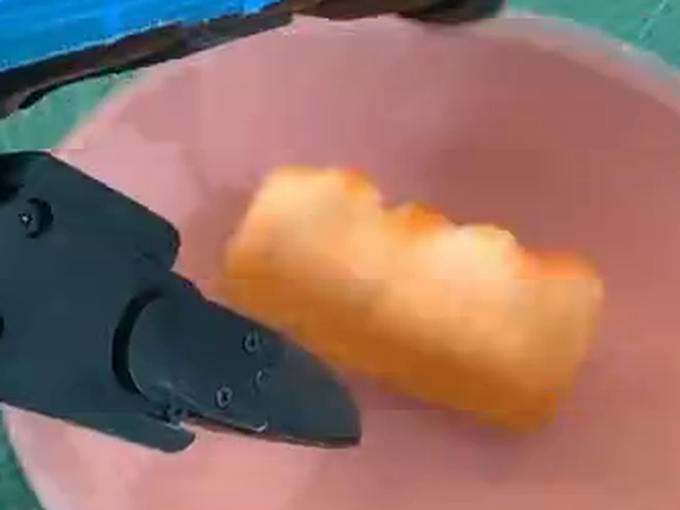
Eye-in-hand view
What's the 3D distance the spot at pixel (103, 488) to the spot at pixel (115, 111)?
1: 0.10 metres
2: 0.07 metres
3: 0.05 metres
1
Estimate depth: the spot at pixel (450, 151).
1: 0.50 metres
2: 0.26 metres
2
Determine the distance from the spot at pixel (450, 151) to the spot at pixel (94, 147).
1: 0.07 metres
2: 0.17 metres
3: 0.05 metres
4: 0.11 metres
4
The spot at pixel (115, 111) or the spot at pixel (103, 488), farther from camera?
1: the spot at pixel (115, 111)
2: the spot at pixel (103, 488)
1
